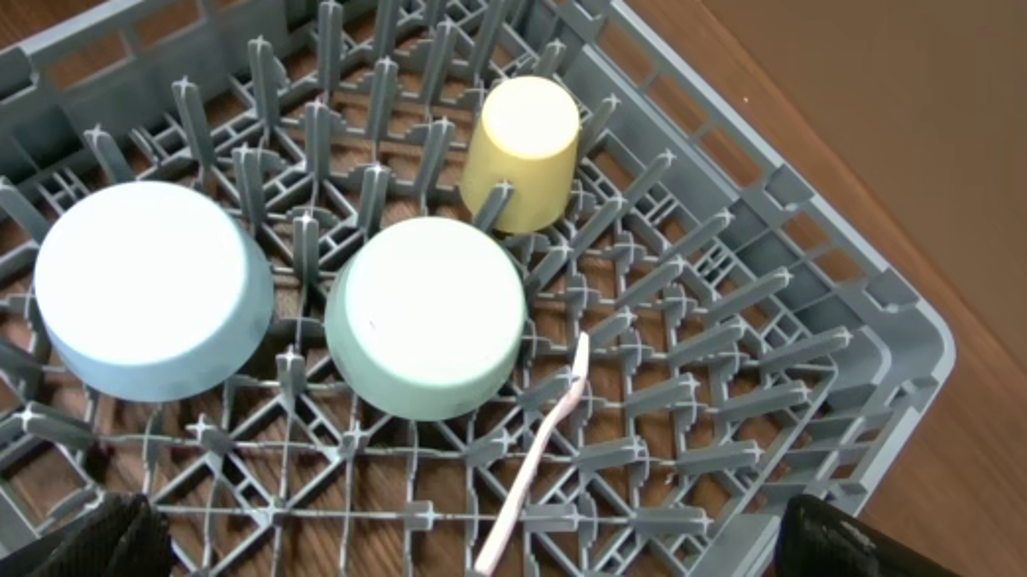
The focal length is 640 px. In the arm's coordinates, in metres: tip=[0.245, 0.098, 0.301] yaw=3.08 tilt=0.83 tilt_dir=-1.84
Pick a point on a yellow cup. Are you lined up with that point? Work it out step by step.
Yellow cup: at (522, 150)
Going straight down, the gripper lands at: (354, 535)
Gap right in the picture ≈ 0.074 m
Gap up in the picture ≈ 0.208 m
Picture right, in the arm's axes = (cos(yaw), sin(yaw)) = (cos(3.08), sin(3.08)) = (-0.998, 0.062)
Picture up, in the arm's axes = (-sin(yaw), cos(yaw)) = (-0.062, -0.998)
Move = gap right × picture right + gap up × picture up = 0.074 × (-0.998, 0.062) + 0.208 × (-0.062, -0.998) = (-0.087, -0.203) m
Target = tip + move = (0.245, 0.098) + (-0.087, -0.203) = (0.158, -0.105) m
Distance to move = √((-0.087)² + (-0.203)²) = 0.221 m
Lined up (within 0.02 m)? 0.221 ≥ 0.02, so no
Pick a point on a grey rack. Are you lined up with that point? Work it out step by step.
Grey rack: at (776, 347)
Going straight down, the gripper lands at: (354, 535)
Gap right in the picture ≈ 0.304 m
Gap up in the picture ≈ 0.135 m
Picture right, in the arm's axes = (cos(yaw), sin(yaw)) = (cos(3.08), sin(3.08)) = (-0.998, 0.062)
Picture up, in the arm's axes = (-sin(yaw), cos(yaw)) = (-0.062, -0.998)
Move = gap right × picture right + gap up × picture up = 0.304 × (-0.998, 0.062) + 0.135 × (-0.062, -0.998) = (-0.312, -0.116) m
Target = tip + move = (0.245, 0.098) + (-0.312, -0.116) = (-0.067, -0.018) m
Distance to move = √((-0.312)² + (-0.116)²) = 0.333 m
Lined up (within 0.02 m)? 0.333 ≥ 0.02, so no
